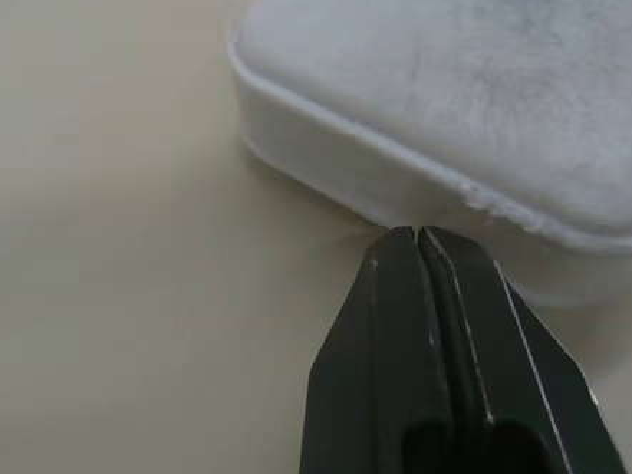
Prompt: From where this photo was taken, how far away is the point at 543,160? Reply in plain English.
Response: From the viewpoint of this photo, the point at 543,160 is 0.083 m away.

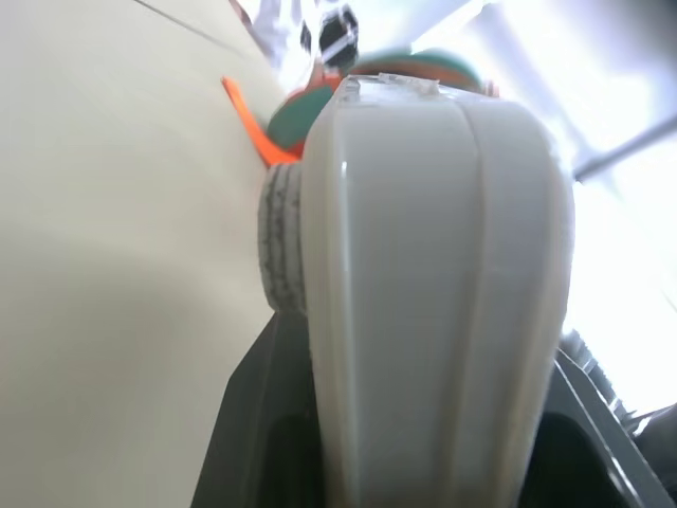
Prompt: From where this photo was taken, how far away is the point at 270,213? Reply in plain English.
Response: From the viewpoint of this photo, the point at 270,213 is 0.063 m away.

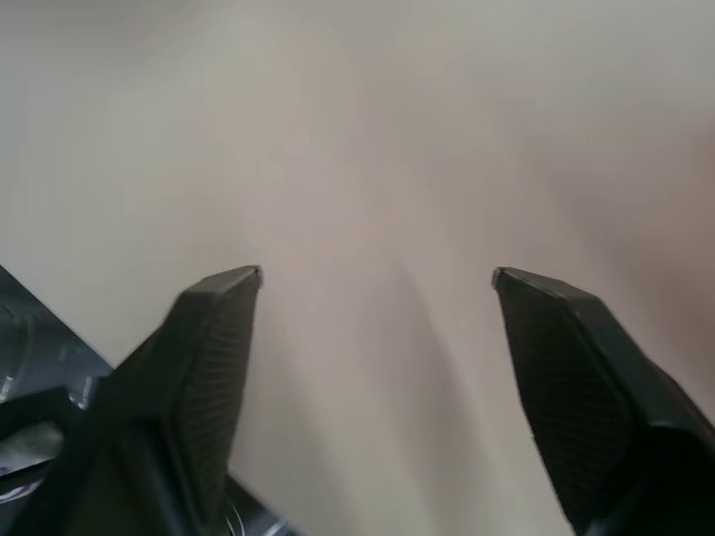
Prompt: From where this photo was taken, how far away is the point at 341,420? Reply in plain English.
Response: From the viewpoint of this photo, the point at 341,420 is 0.123 m away.

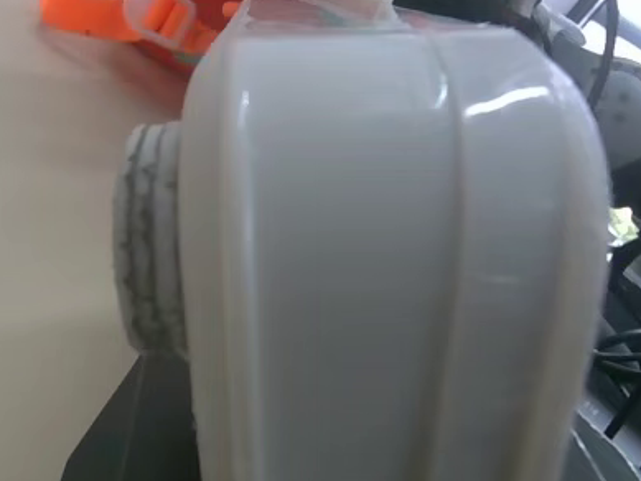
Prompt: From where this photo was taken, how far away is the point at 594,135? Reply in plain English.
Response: From the viewpoint of this photo, the point at 594,135 is 0.068 m away.

